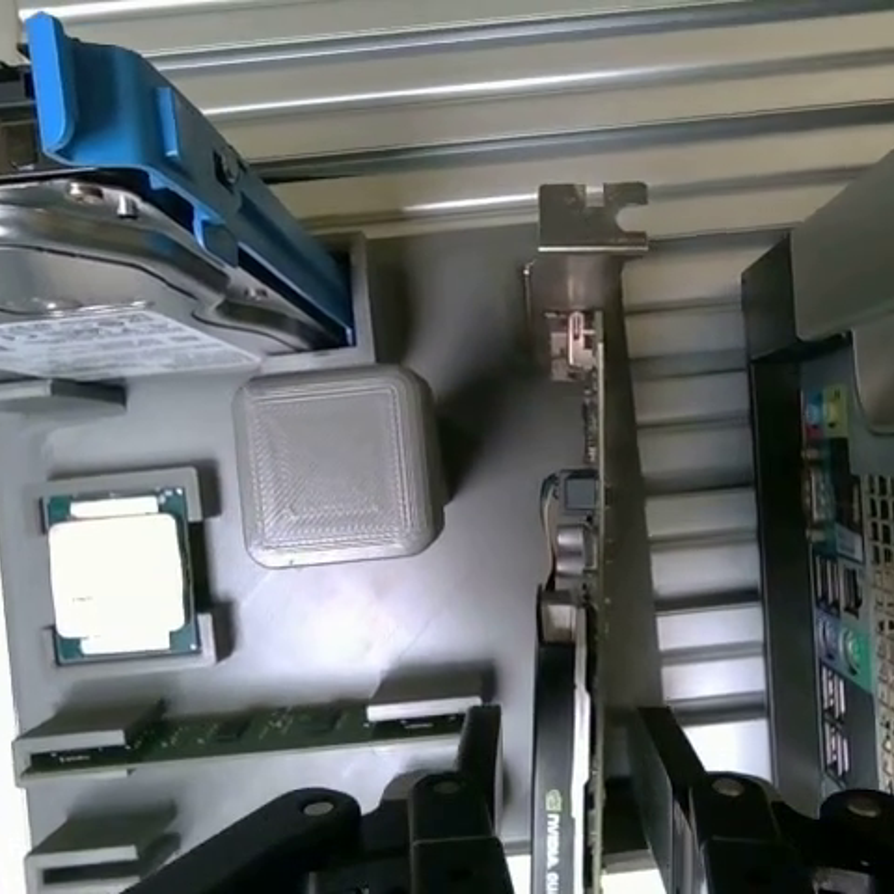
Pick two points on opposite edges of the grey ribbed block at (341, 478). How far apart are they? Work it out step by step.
Physical span ~ 2.9 cm
Edges: (331, 370), (349, 561)
Span in the image = sqrt((349 - 331)**2 + (561 - 370)**2) = 192 px
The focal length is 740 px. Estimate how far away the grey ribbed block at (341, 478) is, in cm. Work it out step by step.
Distance from the camera = focal length * physical span / span in the image = 740 * 2.9 / 192 = 11.2 cm
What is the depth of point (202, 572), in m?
0.248
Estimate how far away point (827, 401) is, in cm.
21.6
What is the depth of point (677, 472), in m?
0.253
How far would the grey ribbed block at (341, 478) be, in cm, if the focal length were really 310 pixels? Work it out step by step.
Distance from the camera = focal length * physical span / span in the image = 310 * 2.9 / 192 = 4.7 cm
